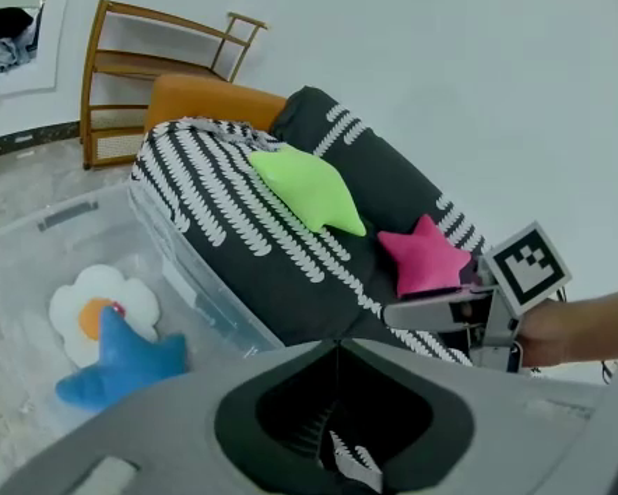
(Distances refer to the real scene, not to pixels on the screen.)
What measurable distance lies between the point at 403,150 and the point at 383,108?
205 millimetres

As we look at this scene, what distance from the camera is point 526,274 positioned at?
0.127 meters

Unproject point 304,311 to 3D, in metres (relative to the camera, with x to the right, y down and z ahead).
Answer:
(-0.012, 0.140, 0.458)

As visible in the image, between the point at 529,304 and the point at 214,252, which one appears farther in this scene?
the point at 214,252

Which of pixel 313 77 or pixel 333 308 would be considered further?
pixel 313 77

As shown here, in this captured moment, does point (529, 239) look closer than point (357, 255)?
Yes

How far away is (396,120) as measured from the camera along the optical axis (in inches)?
29.46

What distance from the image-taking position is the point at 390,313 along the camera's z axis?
0.204 m

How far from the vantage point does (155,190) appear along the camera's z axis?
0.560 meters

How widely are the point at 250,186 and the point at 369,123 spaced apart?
610mm

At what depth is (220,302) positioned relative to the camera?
49.2 centimetres

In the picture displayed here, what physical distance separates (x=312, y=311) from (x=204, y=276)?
0.265 m

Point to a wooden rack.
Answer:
(161, 49)

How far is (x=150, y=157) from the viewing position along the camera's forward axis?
1.771 feet

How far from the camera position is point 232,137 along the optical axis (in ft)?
2.333

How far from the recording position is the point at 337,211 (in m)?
0.548

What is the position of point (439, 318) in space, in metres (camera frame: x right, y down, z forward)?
(0.124, 0.071, 0.175)

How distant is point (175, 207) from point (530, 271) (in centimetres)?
68.9
